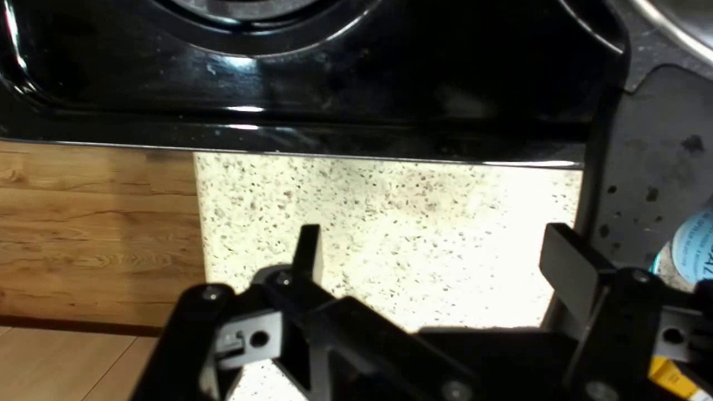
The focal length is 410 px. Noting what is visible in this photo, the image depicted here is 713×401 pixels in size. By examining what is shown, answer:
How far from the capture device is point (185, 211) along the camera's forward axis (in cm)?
126.1

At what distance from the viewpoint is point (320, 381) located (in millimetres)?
99

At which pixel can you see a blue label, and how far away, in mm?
(697, 244), 258 mm

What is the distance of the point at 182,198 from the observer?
1.25 metres

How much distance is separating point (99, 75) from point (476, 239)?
25.2 cm

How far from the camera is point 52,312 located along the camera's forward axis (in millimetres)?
1413

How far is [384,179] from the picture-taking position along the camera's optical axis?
0.915ft

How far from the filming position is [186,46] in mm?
210

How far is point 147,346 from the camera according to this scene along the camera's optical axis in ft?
4.28

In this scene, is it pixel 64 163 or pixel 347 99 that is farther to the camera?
pixel 64 163

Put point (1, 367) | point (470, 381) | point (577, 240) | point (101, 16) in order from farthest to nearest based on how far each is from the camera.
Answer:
point (1, 367), point (101, 16), point (577, 240), point (470, 381)

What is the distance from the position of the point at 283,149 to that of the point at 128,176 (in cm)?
121.0

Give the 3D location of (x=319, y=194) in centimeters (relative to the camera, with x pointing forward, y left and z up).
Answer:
(28.6, 2.8, 0.5)

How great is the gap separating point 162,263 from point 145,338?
0.835 feet

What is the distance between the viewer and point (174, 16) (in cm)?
20.2

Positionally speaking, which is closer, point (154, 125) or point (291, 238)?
point (154, 125)

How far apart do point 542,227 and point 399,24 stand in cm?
17.2

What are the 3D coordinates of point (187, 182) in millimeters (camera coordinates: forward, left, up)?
(1225, 513, 58)
